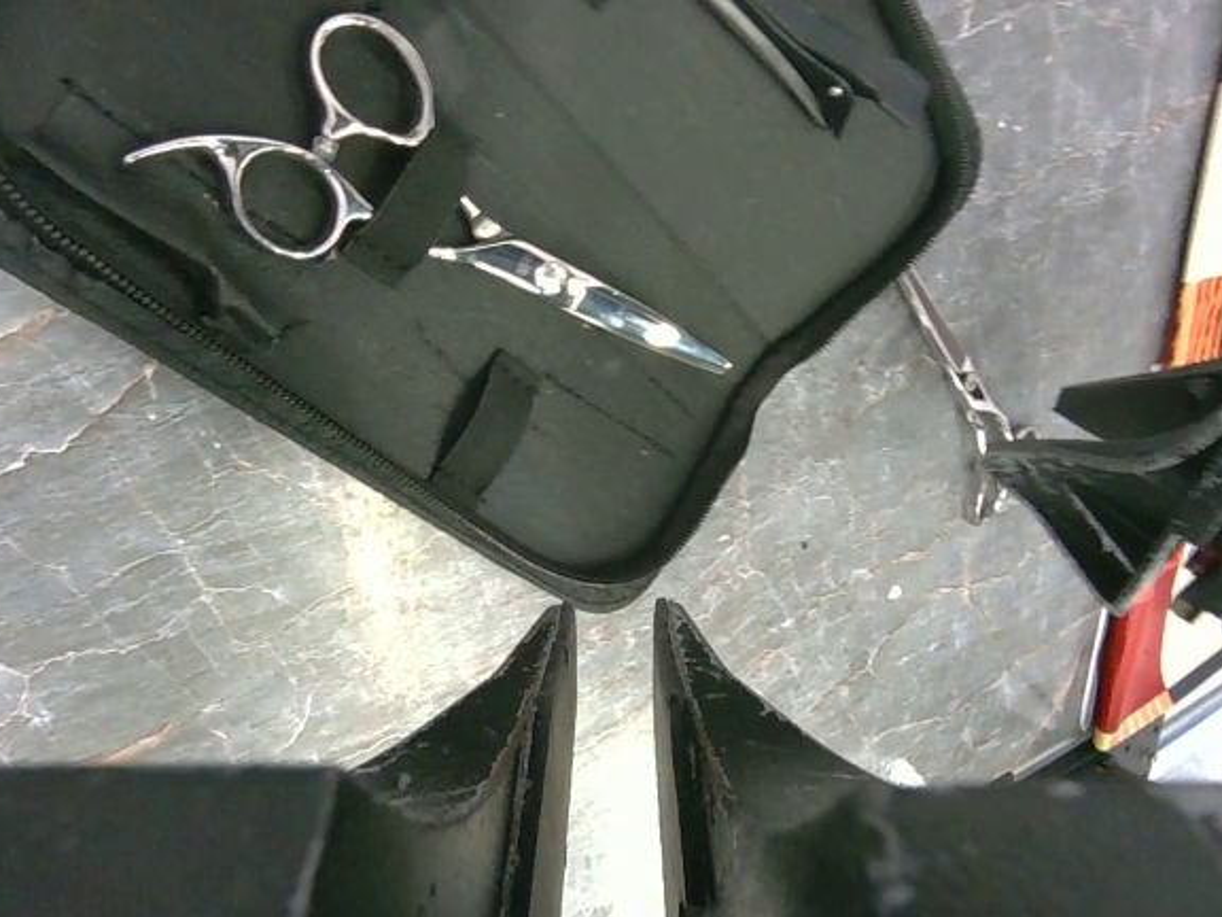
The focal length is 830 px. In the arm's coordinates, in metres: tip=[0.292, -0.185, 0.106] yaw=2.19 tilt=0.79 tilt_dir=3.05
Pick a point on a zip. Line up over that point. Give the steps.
Zip: at (9, 200)
Where the gripper would land: (429, 496)
Offset right in the picture ≈ -0.078 m
Offset up in the picture ≈ 0.073 m
Picture right, in the arm's axes = (cos(yaw), sin(yaw)) = (cos(2.19), sin(2.19)) = (-0.580, 0.814)
Picture up, in the arm's axes = (-sin(yaw), cos(yaw)) = (-0.814, -0.580)
Move = offset right * picture right + offset up * picture up = -0.078 * (-0.580, 0.814) + 0.073 * (-0.814, -0.580) = (-0.014, -0.106) m
Target = tip + move = (0.292, -0.185) + (-0.014, -0.106) = (0.278, -0.291) m
Distance to move = sqrt((-0.014)^2 + (-0.106)^2) = 0.107 m
Lined up to begin with (within 0.02 m)? 0.107 >= 0.02, so no
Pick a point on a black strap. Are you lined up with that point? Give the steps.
Black strap: at (486, 444)
Where the gripper would land: (429, 496)
Offset right in the picture ≈ 0.021 m
Offset up in the picture ≈ 0.010 m
Picture right, in the arm's axes = (cos(yaw), sin(yaw)) = (cos(2.19), sin(2.19)) = (-0.580, 0.814)
Picture up, in the arm's axes = (-sin(yaw), cos(yaw)) = (-0.814, -0.580)
Move = offset right * picture right + offset up * picture up = 0.021 * (-0.580, 0.814) + 0.010 * (-0.814, -0.580) = (-0.020, 0.011) m
Target = tip + move = (0.292, -0.185) + (-0.020, 0.011) = (0.272, -0.174) m
Distance to move = sqrt((-0.020)^2 + 0.011^2) = 0.023 m
Lined up (within 0.02 m)? 0.023 >= 0.02, so no
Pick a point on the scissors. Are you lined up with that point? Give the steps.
Scissors: at (505, 255)
Where the gripper would land: (429, 496)
Offset right in the picture ≈ 0.029 m
Offset up in the picture ≈ 0.061 m
Picture right, in the arm's axes = (cos(yaw), sin(yaw)) = (cos(2.19), sin(2.19)) = (-0.580, 0.814)
Picture up, in the arm's axes = (-sin(yaw), cos(yaw)) = (-0.814, -0.580)
Move = offset right * picture right + offset up * picture up = 0.029 * (-0.580, 0.814) + 0.061 * (-0.814, -0.580) = (-0.066, -0.012) m
Target = tip + move = (0.292, -0.185) + (-0.066, -0.012) = (0.226, -0.197) m
Distance to move = sqrt((-0.066)^2 + (-0.012)^2) = 0.067 m
Lined up (within 0.02 m)? 0.067 >= 0.02, so no
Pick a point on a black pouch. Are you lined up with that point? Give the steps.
Black pouch: at (745, 160)
Where the gripper would land: (429, 496)
Offset right in the picture ≈ 0.110 m
Offset up in the picture ≈ 0.089 m
Picture right, in the arm's axes = (cos(yaw), sin(yaw)) = (cos(2.19), sin(2.19)) = (-0.580, 0.814)
Picture up, in the arm's axes = (-sin(yaw), cos(yaw)) = (-0.814, -0.580)
Move = offset right * picture right + offset up * picture up = 0.110 * (-0.580, 0.814) + 0.089 * (-0.814, -0.580) = (-0.136, 0.038) m
Target = tip + move = (0.292, -0.185) + (-0.136, 0.038) = (0.156, -0.147) m
Distance to move = sqrt((-0.136)^2 + 0.038^2) = 0.141 m
Lined up (within 0.02 m)? 0.141 >= 0.02, so no
